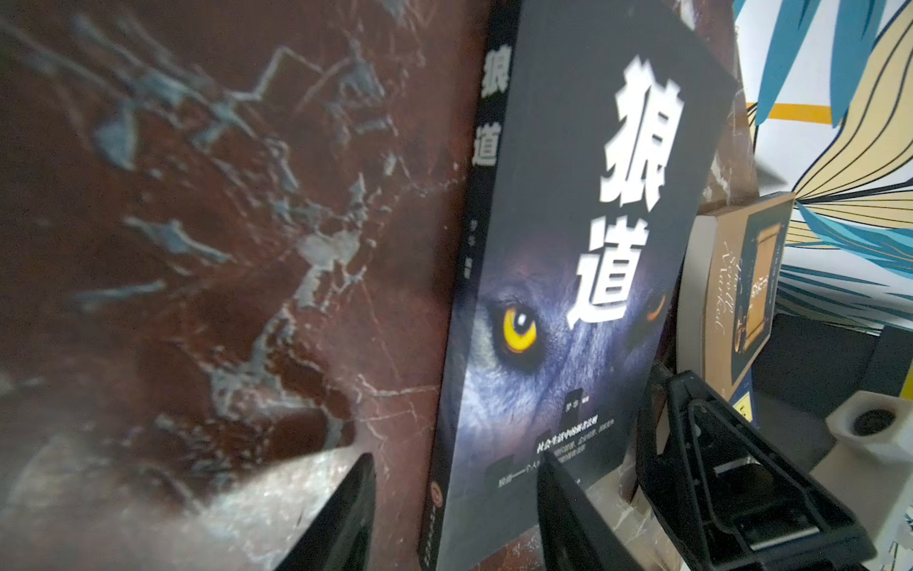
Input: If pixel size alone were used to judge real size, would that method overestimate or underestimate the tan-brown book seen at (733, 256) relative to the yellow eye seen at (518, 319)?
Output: underestimate
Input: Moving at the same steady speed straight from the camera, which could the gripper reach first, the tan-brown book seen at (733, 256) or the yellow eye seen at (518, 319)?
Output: the yellow eye
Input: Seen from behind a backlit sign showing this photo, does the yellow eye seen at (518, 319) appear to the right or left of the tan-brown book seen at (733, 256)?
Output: right
